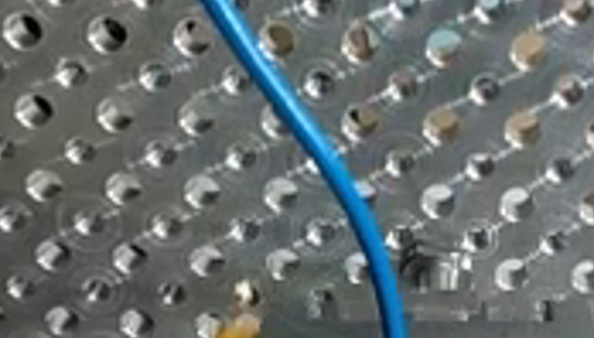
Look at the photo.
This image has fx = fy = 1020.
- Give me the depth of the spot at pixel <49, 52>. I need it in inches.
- ~10.2 inches
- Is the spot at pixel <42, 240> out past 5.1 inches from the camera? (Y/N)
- Y
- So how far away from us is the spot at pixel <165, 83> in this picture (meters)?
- ~0.260 meters
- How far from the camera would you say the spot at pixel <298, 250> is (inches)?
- ~10.6 inches
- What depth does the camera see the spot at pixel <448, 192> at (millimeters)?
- ~258 millimeters
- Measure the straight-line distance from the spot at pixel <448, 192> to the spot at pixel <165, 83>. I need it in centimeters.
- ~7.5 centimeters
